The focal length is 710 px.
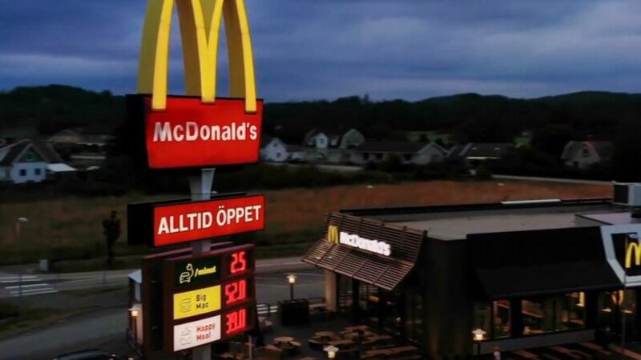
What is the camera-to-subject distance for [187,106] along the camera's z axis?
15562 mm

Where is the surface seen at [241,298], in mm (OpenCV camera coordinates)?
(-1943, 2909, 17594)

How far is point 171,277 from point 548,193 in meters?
60.4

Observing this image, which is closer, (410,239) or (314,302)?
(410,239)

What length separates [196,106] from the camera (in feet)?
51.8

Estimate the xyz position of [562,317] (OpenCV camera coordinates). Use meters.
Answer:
(8.95, 5.09, 26.47)

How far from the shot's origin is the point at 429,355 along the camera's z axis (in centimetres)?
2467

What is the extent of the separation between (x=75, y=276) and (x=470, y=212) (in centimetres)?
2333

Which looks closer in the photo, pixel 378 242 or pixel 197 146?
pixel 197 146

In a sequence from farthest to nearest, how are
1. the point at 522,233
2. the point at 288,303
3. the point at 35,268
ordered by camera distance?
1. the point at 35,268
2. the point at 288,303
3. the point at 522,233

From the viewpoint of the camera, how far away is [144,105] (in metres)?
14.5

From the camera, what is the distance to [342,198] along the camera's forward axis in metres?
71.0

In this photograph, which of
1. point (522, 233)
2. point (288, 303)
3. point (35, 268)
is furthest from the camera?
point (35, 268)

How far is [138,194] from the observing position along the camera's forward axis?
72125 millimetres

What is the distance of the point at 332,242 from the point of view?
3006cm

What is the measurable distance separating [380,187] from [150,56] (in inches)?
2591

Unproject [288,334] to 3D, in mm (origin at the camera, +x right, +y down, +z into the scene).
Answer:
(-1285, 6109, 28312)

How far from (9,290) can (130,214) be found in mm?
27329

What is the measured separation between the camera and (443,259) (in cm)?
2405

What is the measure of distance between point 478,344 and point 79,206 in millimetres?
53176

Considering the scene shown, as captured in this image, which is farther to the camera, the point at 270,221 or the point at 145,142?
the point at 270,221

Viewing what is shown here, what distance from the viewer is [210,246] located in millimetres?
17266

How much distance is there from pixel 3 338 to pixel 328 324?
42.4ft
